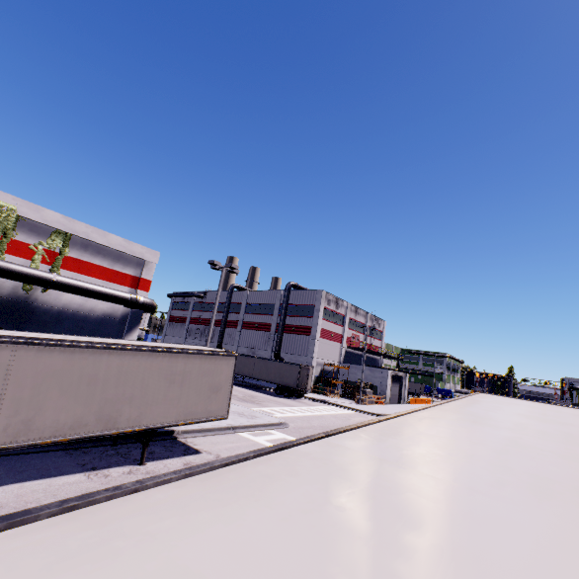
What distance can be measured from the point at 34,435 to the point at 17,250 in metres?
16.0

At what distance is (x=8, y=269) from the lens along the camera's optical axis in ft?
59.2

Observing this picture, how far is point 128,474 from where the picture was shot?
10.0 metres

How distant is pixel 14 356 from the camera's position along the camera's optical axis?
8.22 meters

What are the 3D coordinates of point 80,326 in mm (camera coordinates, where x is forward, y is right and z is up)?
(22064, -14470, -2622)

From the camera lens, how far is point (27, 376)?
8417 millimetres

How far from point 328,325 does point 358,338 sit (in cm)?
1030

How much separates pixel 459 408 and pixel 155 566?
5.11 m

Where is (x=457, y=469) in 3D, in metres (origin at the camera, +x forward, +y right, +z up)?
(2.06, 1.11, -1.19)

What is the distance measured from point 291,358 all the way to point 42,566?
157 ft

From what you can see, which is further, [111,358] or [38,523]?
[111,358]

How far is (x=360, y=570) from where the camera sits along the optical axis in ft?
3.29

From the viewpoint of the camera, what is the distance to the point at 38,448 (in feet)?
35.5

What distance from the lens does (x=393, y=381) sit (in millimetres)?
48896

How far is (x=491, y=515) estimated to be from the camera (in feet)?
4.86

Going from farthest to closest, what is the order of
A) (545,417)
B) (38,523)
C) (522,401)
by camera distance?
(522,401) > (545,417) > (38,523)

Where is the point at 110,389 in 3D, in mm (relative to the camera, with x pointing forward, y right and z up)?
(9988, -5628, -3176)

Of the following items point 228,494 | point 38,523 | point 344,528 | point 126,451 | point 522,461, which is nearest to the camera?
point 38,523

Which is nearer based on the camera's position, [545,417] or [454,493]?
[454,493]

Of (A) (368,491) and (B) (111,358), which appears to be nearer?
(A) (368,491)

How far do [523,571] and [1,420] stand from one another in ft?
35.7

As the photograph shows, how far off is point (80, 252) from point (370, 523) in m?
25.8

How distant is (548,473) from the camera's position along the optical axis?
2203mm
